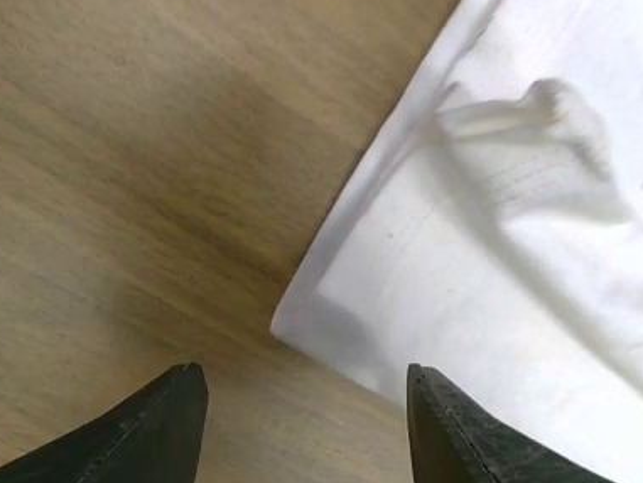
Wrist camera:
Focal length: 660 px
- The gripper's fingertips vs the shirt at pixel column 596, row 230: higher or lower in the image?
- lower
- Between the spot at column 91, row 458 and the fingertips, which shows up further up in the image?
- the fingertips
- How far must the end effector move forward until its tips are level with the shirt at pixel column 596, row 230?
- 4.4 cm
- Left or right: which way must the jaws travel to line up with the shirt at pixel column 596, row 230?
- right
